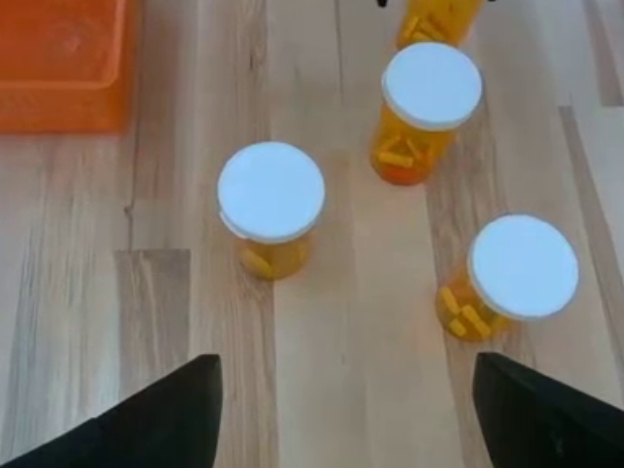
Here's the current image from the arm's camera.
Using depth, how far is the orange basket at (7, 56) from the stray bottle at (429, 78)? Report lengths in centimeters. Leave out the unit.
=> 24.7
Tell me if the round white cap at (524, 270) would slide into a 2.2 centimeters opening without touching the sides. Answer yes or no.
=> No.
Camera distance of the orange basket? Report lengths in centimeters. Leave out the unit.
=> 30.9
